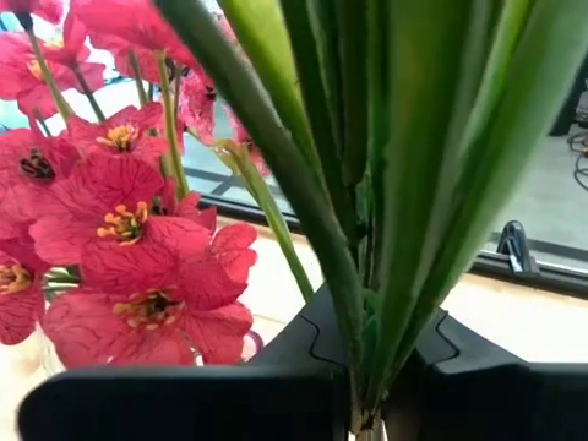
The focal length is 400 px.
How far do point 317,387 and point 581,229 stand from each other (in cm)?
201.1

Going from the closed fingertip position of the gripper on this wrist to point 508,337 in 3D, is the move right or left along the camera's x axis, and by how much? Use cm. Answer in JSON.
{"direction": "right", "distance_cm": 18.1}

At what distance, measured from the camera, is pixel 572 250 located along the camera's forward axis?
1.535 metres

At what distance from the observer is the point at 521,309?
14.80 inches

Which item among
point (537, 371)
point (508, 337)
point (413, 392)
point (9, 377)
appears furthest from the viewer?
point (9, 377)

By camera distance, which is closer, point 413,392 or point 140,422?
point 140,422

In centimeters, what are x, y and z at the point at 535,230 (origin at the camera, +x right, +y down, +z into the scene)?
(105.4, 4.5, 163.8)

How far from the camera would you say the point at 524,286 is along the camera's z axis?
0.396 m

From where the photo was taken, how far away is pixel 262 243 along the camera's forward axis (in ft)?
1.651

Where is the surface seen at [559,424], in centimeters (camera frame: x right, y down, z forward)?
(2.4, 1.8, 3.4)

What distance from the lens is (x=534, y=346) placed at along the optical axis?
0.343 meters

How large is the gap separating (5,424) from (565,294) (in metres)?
0.530

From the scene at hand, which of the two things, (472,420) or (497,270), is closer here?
(472,420)

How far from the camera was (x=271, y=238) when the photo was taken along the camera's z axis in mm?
508

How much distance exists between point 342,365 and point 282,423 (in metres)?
0.025

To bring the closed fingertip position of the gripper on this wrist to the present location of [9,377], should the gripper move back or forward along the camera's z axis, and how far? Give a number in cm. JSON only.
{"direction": "forward", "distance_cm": 28.9}

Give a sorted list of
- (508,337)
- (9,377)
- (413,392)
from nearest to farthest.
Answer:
(413,392)
(508,337)
(9,377)

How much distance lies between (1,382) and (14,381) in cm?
1.2

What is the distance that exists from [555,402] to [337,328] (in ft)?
0.126

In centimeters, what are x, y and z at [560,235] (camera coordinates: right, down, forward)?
(114.4, 6.6, 160.2)

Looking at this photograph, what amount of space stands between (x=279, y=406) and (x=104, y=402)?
0.59 inches

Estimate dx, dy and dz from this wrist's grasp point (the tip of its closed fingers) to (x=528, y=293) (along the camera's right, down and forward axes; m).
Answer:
(0.222, 0.058, 0.281)

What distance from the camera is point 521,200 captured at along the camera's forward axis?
5.933 ft

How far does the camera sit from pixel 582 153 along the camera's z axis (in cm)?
204.8

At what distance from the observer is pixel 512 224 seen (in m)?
0.422

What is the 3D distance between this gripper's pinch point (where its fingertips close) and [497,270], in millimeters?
360

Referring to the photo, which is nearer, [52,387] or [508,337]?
[52,387]
